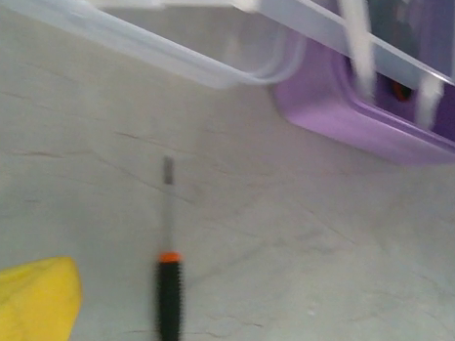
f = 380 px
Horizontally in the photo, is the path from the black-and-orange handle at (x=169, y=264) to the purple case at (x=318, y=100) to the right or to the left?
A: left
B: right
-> B
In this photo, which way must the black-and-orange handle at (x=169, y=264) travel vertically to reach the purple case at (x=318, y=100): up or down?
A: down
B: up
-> B
